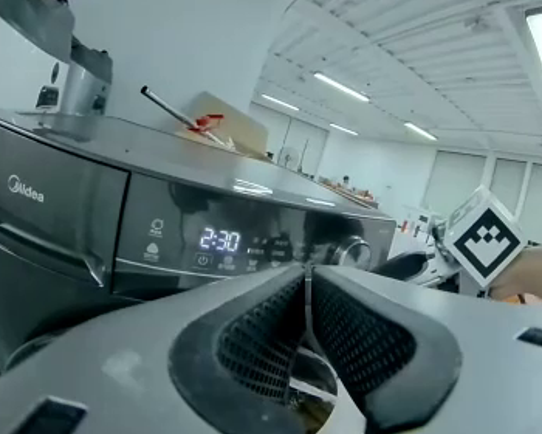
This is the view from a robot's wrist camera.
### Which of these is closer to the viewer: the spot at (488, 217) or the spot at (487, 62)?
The spot at (488, 217).

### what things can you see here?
gripper fingers, a midea appliance, a knob, a patterned marker block, ceiling lights

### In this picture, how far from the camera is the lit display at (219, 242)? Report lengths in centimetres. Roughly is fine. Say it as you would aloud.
Twenty-five centimetres.

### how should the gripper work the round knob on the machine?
grip it lightly around its rim and turn it slowly, without pulling on it.

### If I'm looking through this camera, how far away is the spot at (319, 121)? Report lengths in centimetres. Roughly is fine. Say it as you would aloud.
Four hundred seventy-nine centimetres.

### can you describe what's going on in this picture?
a gripper with two dark, textured fingers is in front of a dark grey midea appliance with a lit panel and a knob. there's a block with a black and white marker pattern off to the right. behind it all is a big white room with strip lights on the ceiling.

